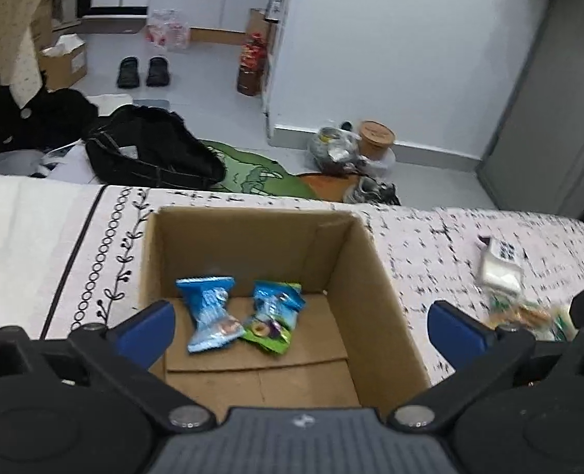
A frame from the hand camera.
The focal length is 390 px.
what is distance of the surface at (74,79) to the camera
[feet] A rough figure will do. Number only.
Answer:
5
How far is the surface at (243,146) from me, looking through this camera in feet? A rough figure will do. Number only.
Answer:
5
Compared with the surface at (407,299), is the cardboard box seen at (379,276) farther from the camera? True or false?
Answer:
false
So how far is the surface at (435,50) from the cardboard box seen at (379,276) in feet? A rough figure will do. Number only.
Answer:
4
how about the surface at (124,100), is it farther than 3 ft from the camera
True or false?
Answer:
true
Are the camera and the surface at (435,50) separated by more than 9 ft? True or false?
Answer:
false
